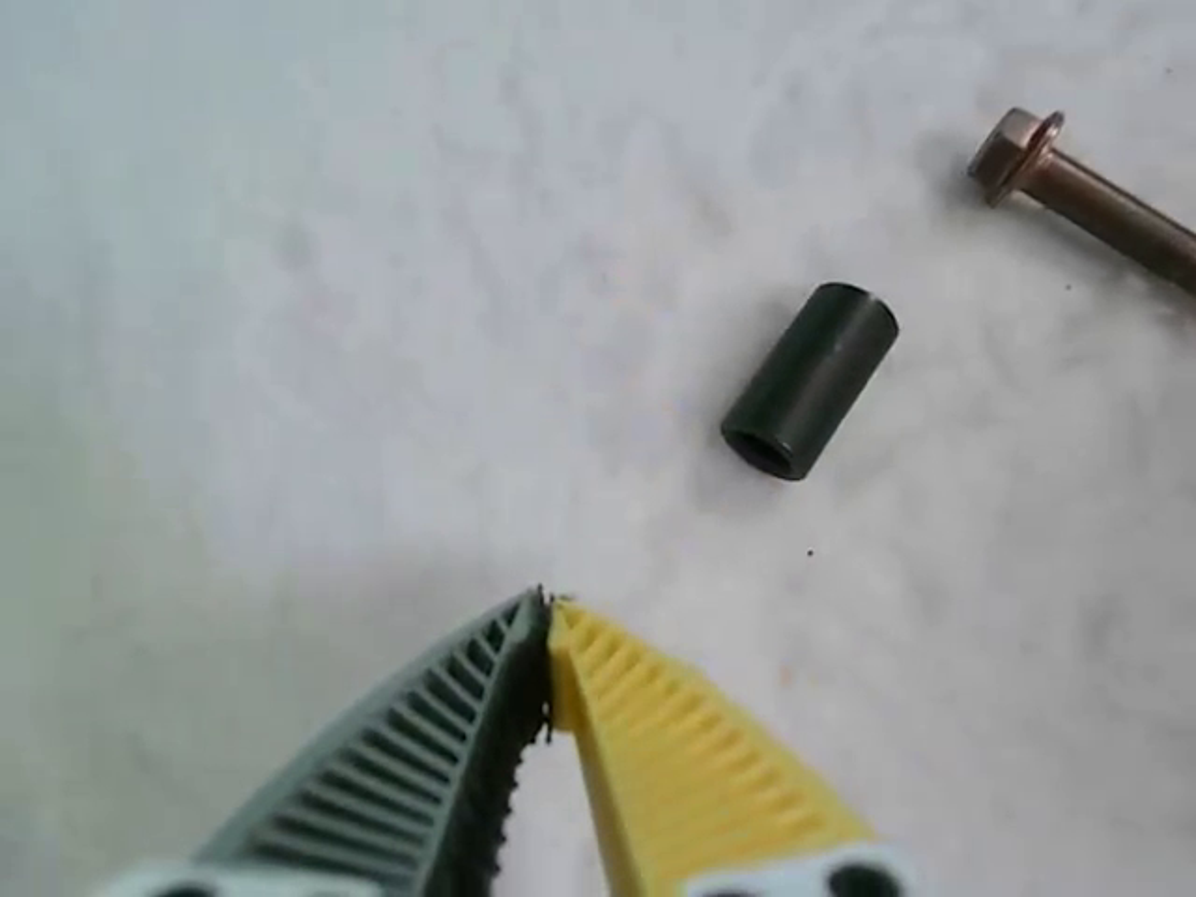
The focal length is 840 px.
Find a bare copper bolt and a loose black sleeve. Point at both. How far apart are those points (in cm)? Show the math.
Bare copper bolt: pixel (1094, 187), depth: about 17.3 cm
Loose black sleeve: pixel (810, 380), depth: about 15.5 cm
Gap across the image: about 7.5 cm
Depth gap = 17.3 - 15.5 = 1.8 cm
Total distance = sqrt(gap across the image^2 + depth gap^2) = sqrt(7.5^2 + 1.8^2) = 7.7 cm
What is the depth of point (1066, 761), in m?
0.148
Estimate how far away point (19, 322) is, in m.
0.181
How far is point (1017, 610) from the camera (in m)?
0.157
